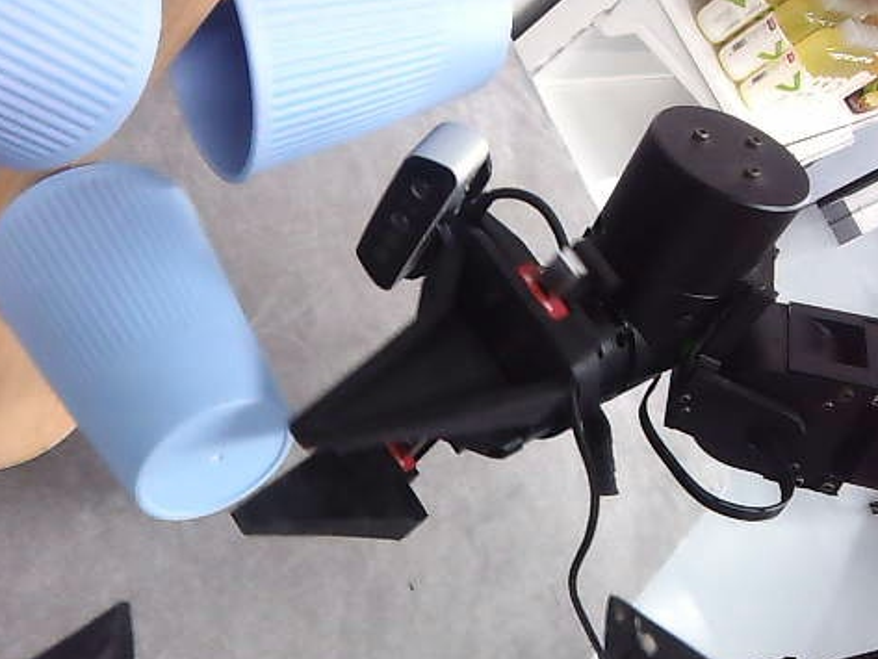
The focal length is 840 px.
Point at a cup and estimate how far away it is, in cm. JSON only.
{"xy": [106, 277], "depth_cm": 27.0}
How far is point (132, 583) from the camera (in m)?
0.413
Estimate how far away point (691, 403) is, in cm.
31.1
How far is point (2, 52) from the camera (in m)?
0.196
